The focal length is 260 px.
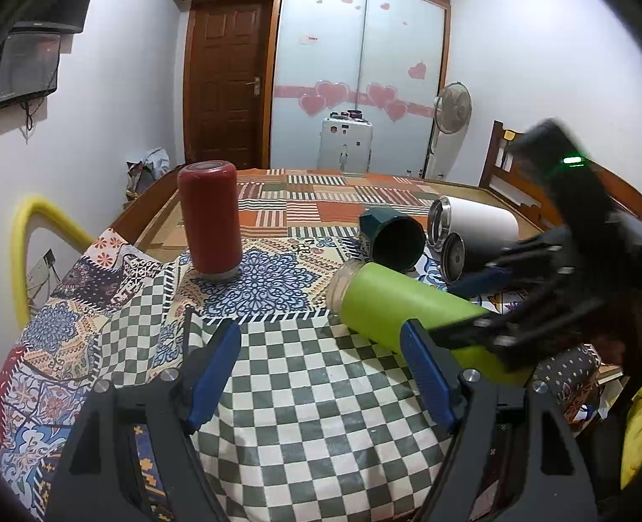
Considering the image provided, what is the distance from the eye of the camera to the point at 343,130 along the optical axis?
1.627 metres

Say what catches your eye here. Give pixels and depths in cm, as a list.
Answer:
- white cup (472, 223): 30.2 cm
- red cup (211, 219): 22.3 cm
- dark green cup (392, 240): 31.5 cm
- lime green cup (397, 308): 18.4 cm
- black cup (460, 257): 26.7 cm

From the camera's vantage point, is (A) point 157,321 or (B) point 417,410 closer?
(B) point 417,410

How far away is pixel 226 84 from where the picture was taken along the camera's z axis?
6.611 ft

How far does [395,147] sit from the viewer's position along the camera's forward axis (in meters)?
2.089

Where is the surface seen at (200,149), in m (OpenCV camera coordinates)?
(-1.285, -1.174, 2.351)

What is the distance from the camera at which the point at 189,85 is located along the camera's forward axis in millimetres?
1918

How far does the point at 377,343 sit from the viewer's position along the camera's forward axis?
0.663 feet

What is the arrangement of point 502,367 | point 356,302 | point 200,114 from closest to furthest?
point 502,367, point 356,302, point 200,114

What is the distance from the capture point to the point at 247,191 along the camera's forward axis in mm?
1004

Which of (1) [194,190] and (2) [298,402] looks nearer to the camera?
(2) [298,402]

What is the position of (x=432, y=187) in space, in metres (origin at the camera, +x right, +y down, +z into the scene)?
(0.635, -0.415, 1.335)

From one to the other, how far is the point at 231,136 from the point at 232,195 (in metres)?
2.581

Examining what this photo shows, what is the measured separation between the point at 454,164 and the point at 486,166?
441 mm

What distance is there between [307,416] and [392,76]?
235.1 cm

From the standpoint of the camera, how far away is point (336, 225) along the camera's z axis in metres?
0.812

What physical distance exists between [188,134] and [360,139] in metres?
1.825

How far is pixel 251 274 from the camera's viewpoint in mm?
291
